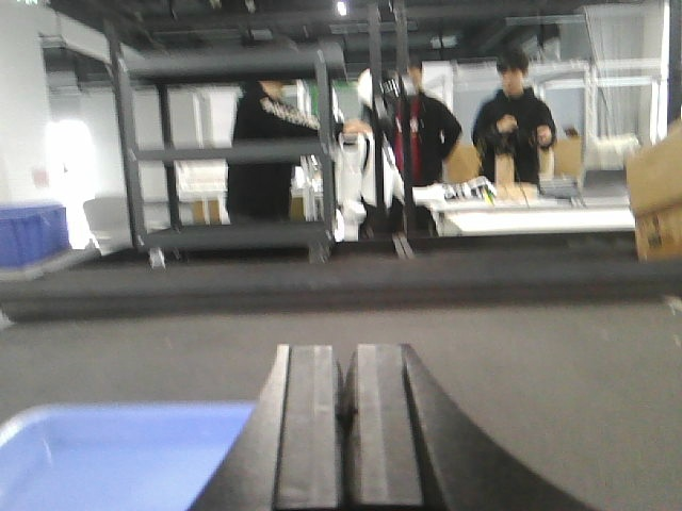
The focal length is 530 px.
**What is the distance between pixel <678, 197> and pixel <273, 455>, measured point to point (inches)? Leave out the unit.**
43.6

**For pixel <678, 197> and pixel <561, 431>, which is farther from the camera?**
pixel <678, 197>

**pixel <378, 270> or pixel <273, 455> nearer to camera**
pixel <273, 455>

**how much farther is pixel <325, 157> compared to pixel <531, 323>
Measure in inches. Leave out the unit.**
30.3

**what is distance of pixel <181, 283> to the camera
Measure in inches. Leave out the unit.**
40.5

**Roughly how far is pixel <378, 270> from pixel <561, 431> in the actual scene (inches)? Leave out the unit.**
19.8

**If I drew a straight line from pixel <325, 157> to pixel <181, 283>, how long would it be (inches)? Leave out the unit.**
29.4

